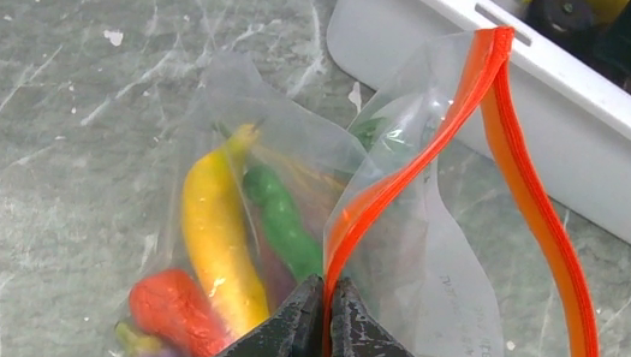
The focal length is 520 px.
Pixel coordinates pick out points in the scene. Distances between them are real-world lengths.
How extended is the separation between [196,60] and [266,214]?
0.476 ft

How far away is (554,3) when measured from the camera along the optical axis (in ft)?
1.446

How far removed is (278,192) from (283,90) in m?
0.117

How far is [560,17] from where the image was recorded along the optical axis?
0.435 m

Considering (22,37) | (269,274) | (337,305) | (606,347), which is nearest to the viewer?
(337,305)

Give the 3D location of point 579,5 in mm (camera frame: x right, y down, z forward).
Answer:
(228, -149, 445)

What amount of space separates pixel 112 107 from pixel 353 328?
30.2cm

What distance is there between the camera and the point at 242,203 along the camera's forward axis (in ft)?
1.022

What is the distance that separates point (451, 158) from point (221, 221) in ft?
0.684

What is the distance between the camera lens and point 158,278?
0.305 metres

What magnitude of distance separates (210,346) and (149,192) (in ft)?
0.369

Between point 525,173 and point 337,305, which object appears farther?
point 525,173

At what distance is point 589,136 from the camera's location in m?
0.333

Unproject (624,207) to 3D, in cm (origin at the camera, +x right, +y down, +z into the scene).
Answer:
(24.2, 2.2, 38.9)

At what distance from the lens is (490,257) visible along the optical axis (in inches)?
15.77

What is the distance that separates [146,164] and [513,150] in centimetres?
26.5

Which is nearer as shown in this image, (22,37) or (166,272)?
(166,272)

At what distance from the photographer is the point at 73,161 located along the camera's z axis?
335 mm

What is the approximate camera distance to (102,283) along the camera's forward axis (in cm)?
31.4

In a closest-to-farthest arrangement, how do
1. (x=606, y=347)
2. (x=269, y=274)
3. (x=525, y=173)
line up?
(x=525, y=173) < (x=269, y=274) < (x=606, y=347)

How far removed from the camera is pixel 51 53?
357mm

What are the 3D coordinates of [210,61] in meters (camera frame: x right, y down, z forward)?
(-0.075, -0.083, 0.388)

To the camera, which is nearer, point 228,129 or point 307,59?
point 228,129
